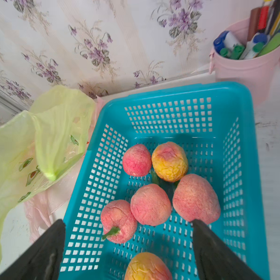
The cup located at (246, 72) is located 0.282 meters from the end effector's fingertips.
